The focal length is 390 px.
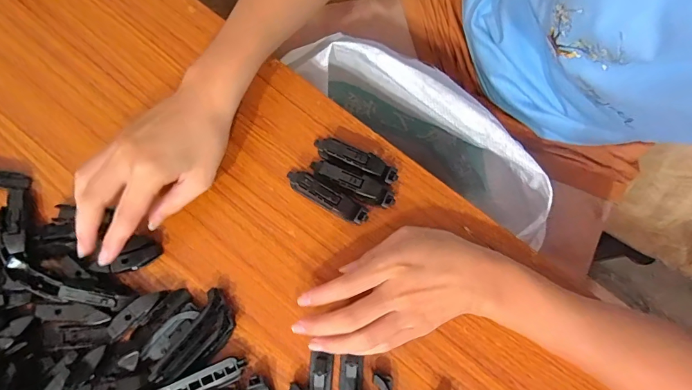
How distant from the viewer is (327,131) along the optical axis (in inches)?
13.53

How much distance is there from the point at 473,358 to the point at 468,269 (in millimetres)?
80

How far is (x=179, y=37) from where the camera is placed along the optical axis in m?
0.363

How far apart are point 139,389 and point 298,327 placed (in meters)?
0.122

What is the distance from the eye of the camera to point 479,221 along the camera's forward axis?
328 mm

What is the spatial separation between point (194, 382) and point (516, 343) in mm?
251

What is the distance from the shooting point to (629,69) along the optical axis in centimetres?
27.3

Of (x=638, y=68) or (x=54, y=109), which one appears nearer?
(x=638, y=68)

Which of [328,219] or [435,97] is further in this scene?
[435,97]

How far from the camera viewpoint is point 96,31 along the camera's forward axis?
36.5cm

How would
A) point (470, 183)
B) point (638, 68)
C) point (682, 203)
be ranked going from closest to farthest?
point (638, 68) < point (470, 183) < point (682, 203)

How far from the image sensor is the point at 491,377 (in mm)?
307

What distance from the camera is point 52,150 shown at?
34.3 centimetres

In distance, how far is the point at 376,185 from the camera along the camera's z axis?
31.4 cm

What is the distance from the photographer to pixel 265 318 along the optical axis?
1.030 ft

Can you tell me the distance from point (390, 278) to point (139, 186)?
0.188m

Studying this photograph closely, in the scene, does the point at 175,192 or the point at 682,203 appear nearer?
the point at 175,192

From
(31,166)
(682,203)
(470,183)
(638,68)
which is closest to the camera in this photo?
(638,68)

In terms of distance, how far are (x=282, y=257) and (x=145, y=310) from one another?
0.111 m

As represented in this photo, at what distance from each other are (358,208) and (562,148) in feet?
1.110

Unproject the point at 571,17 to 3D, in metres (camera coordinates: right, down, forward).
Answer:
(0.161, -0.127, 0.277)

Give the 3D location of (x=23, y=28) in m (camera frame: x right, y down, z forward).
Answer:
(-0.307, -0.158, 0.369)

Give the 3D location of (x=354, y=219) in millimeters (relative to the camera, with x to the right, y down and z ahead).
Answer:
(7, 20, 316)
